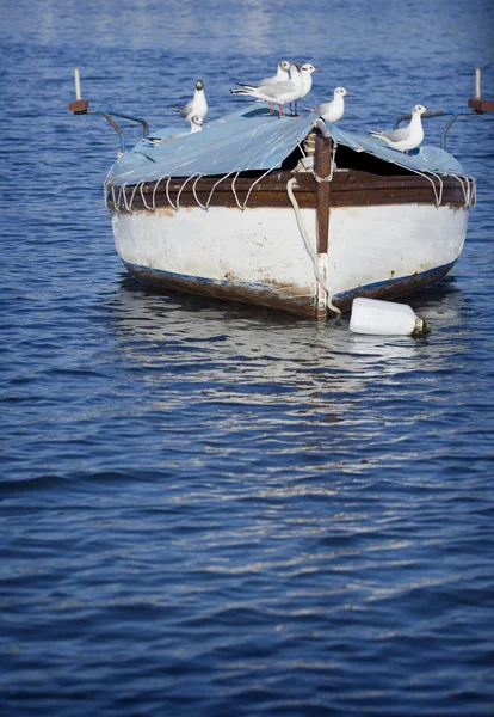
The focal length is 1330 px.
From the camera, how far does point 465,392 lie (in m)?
11.9

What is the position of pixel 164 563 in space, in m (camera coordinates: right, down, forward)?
(-0.52, 1.28, 8.32)

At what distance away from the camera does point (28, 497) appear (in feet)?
31.1

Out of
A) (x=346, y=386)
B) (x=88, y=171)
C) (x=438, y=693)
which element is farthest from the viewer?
(x=88, y=171)

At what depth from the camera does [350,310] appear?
569 inches

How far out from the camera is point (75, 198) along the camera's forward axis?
23.1 metres

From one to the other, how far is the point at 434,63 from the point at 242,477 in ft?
119

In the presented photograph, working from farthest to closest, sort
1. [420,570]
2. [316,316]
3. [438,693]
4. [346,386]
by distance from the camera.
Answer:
[316,316], [346,386], [420,570], [438,693]

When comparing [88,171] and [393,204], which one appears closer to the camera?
[393,204]

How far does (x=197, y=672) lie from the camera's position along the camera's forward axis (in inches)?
278

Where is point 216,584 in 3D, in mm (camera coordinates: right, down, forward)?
(-183, 1363, 8016)

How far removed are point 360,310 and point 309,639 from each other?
667 centimetres

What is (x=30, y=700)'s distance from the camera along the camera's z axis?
6824mm

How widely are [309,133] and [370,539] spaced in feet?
21.8

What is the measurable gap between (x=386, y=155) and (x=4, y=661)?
860 cm

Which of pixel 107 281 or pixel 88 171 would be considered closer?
pixel 107 281

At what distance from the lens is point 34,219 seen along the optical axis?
21297 millimetres

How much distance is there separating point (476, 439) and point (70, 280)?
25.5ft

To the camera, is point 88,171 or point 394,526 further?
point 88,171

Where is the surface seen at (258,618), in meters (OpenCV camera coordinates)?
(0.06, 1.48, 7.60)

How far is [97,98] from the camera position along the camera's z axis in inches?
1395

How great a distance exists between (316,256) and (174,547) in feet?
18.9

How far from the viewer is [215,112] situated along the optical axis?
108ft
